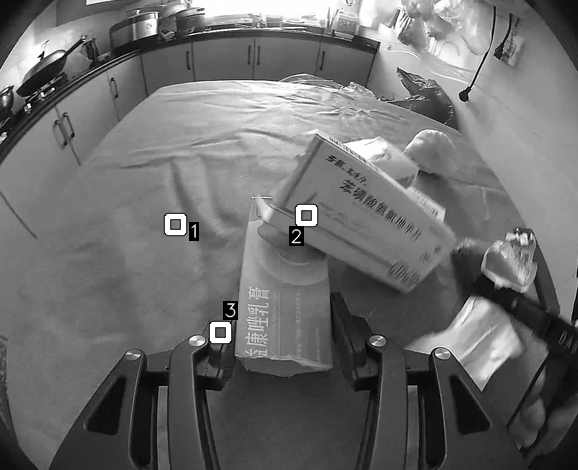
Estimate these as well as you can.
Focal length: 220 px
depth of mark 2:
0.103 m
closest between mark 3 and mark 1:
mark 3
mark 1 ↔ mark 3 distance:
0.100 m
